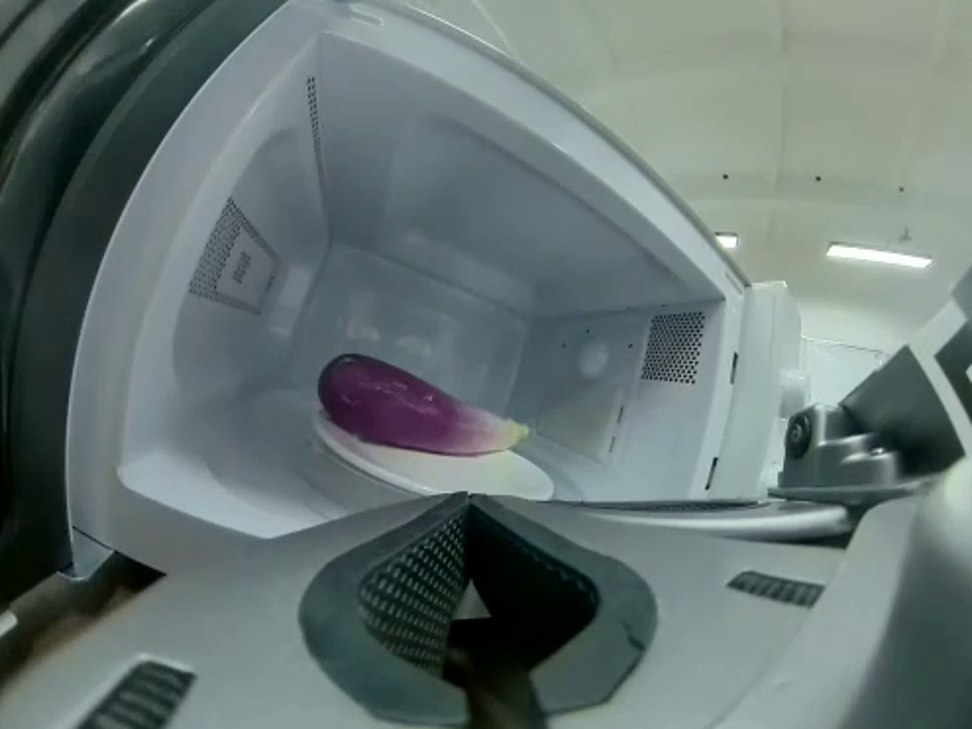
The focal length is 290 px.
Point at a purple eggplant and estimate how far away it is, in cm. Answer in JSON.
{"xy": [376, 399], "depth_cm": 15.4}
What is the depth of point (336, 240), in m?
0.291
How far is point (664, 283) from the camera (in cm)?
19.1
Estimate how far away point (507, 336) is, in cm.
38.5
